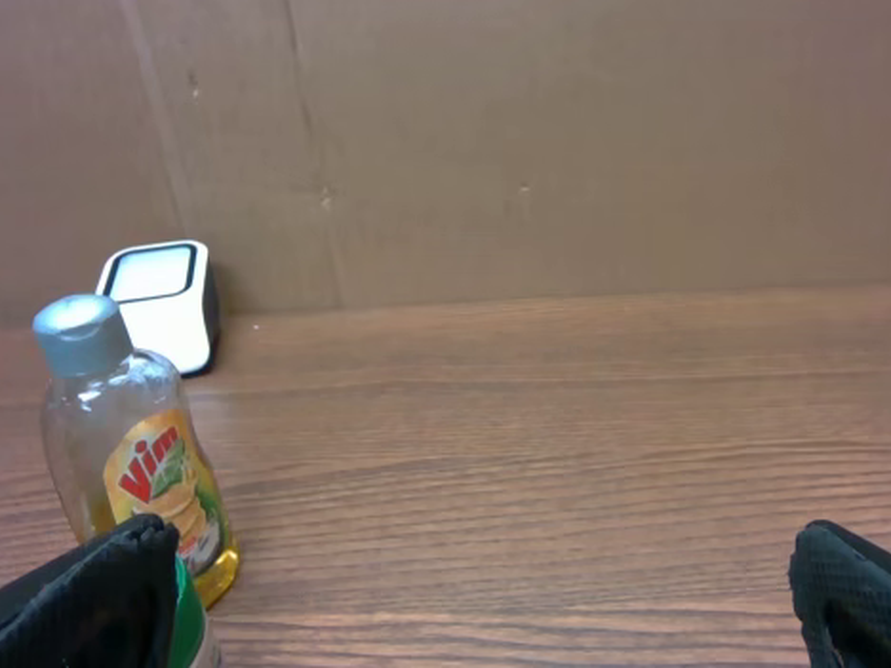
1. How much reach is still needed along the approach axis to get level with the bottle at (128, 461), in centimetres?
14.2 cm or so.
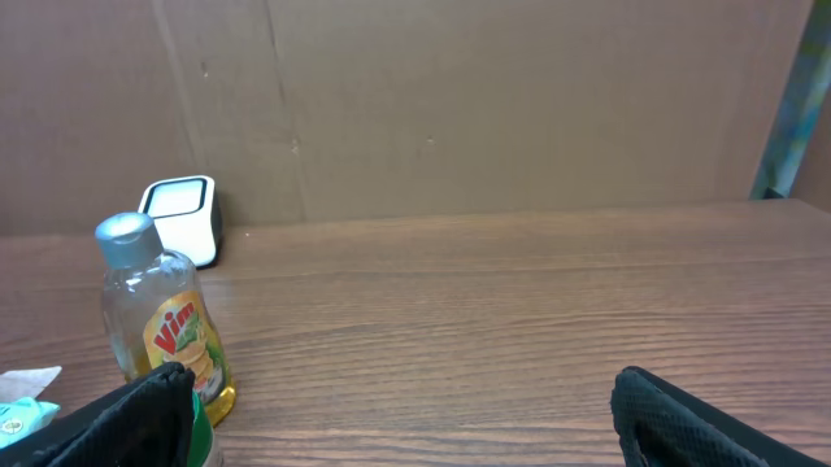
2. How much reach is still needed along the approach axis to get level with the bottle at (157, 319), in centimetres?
14.3 cm or so.
